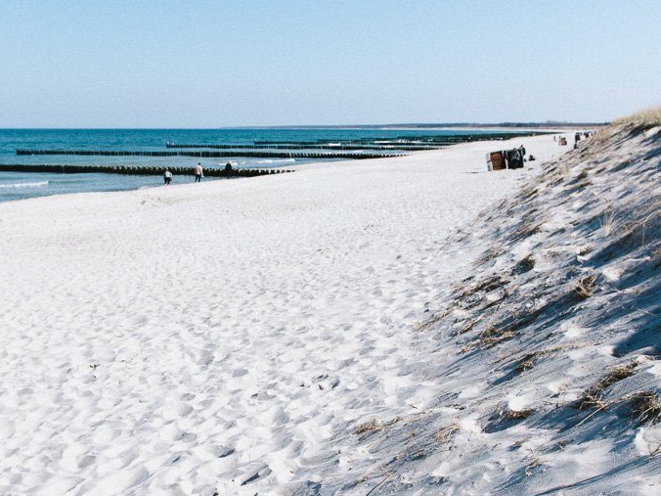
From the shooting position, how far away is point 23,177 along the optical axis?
170 ft

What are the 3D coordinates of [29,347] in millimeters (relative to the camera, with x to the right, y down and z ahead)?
(-3496, 1160, 8160)

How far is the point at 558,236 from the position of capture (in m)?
8.63

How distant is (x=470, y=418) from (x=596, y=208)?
5.65 metres

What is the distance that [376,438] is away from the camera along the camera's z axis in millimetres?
4459

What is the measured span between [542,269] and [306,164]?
5102 cm

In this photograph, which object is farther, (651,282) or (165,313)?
(165,313)

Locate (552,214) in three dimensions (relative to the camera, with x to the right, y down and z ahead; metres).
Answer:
(3.11, -0.45, 10.21)

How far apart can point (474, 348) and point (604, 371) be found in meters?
1.52

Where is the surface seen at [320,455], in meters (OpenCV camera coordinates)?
(-0.07, 1.32, 4.48)

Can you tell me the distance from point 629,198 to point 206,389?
553 cm

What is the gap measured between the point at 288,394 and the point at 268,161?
210 ft

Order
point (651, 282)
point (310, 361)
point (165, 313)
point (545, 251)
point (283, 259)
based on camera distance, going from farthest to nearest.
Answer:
1. point (283, 259)
2. point (165, 313)
3. point (545, 251)
4. point (310, 361)
5. point (651, 282)

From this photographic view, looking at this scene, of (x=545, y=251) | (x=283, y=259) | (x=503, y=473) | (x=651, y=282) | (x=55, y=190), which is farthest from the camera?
(x=55, y=190)

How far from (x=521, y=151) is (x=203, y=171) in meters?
27.2

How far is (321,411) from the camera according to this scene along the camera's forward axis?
5257mm

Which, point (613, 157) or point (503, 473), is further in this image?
point (613, 157)

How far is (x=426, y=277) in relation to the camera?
31.1 feet

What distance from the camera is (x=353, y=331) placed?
727cm

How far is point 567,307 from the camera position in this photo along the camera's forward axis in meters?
5.64

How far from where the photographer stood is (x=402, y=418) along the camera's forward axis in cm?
464

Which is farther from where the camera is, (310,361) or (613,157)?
(613,157)

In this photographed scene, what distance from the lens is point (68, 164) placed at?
194 feet
